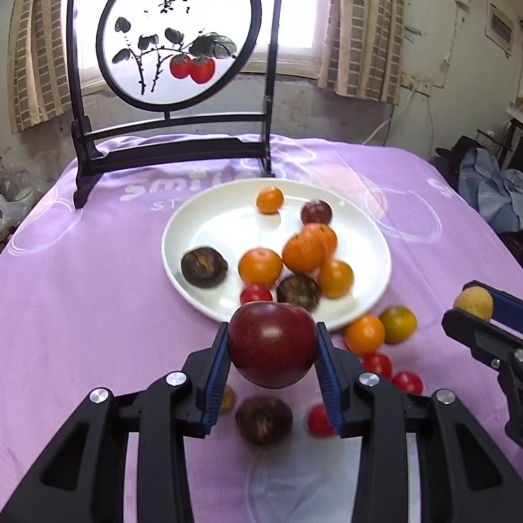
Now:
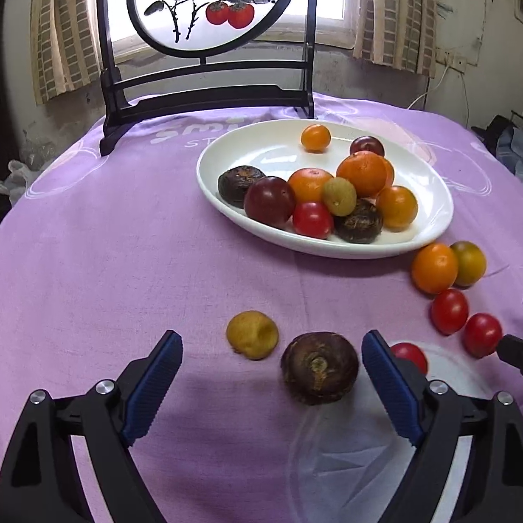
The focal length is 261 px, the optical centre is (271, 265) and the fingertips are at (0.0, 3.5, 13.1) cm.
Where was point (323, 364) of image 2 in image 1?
[264, 420]
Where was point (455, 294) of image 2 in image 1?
[379, 358]
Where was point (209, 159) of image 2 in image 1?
[172, 234]
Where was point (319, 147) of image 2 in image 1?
[273, 209]
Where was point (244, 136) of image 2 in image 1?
[204, 202]
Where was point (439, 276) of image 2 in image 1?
[366, 344]
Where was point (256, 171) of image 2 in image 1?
[213, 255]
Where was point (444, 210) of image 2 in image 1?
[381, 275]
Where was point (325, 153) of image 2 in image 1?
[279, 213]
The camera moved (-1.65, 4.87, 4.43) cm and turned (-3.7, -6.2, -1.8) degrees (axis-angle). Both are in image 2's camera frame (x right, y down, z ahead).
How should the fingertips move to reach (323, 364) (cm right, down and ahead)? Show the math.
In image 1: (264, 420)
Lens distortion: too large to triangulate
Estimated depth ≈ 12.4 cm
Right of the camera ≈ 2.6 cm
Down from the camera ≈ 5.0 cm
From the fingertips = (right, down, depth) − fingertips = (2.6, 5.0, 12.4) − (0.0, 3.5, 13.1) = (2.6, 1.5, -0.7) cm
Would the fingertips close on that exact spot? maybe
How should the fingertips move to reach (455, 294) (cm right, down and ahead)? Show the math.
In image 1: (379, 358)
Lens distortion: too large to triangulate
Estimated depth ≈ 14.5 cm
Right of the camera ≈ 12.5 cm
Down from the camera ≈ 2.0 cm
From the fingertips = (right, down, depth) − fingertips = (12.5, 2.0, 14.5) − (0.0, 3.5, 13.1) = (12.5, -1.5, 1.4) cm
Would the fingertips close on that exact spot? no
